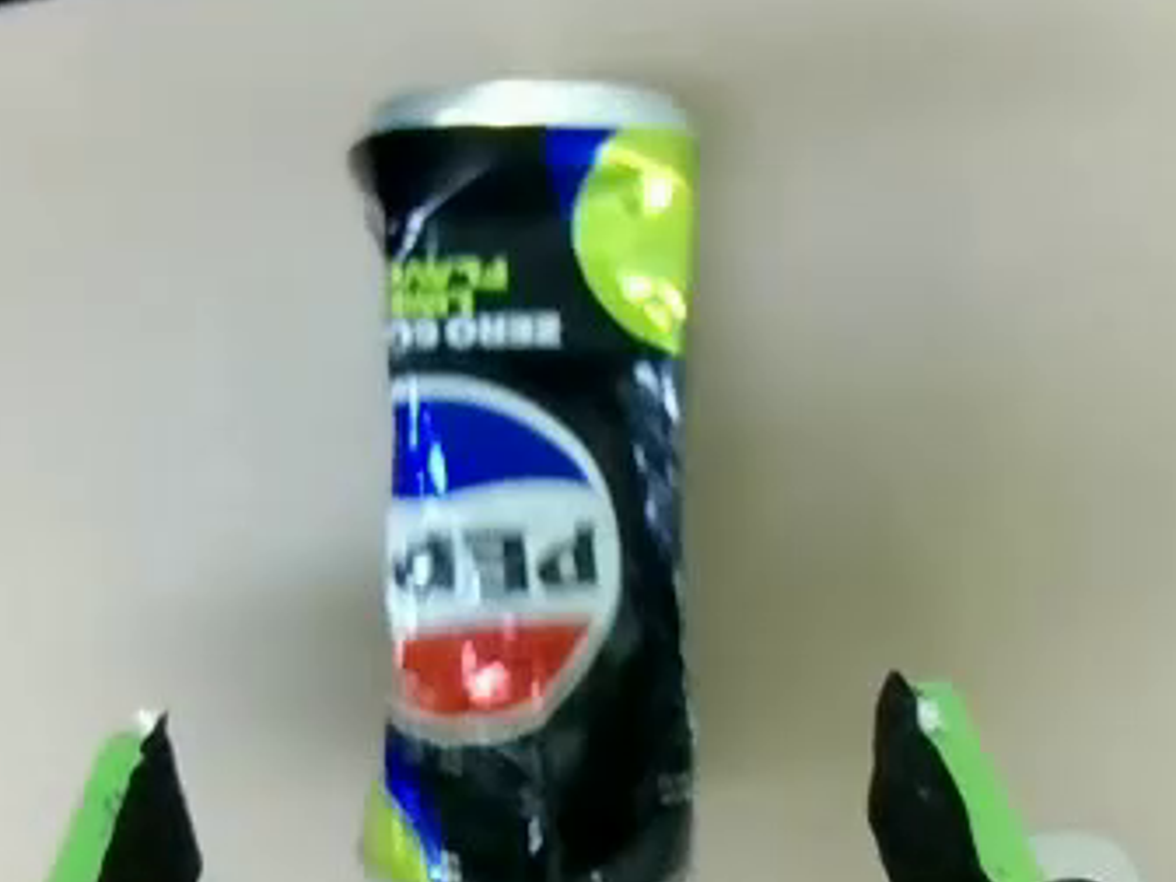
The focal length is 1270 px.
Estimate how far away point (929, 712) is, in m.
0.125
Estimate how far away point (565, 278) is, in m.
0.155
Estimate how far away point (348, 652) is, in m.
0.217
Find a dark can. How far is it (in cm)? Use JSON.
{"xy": [533, 505], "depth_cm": 15.7}
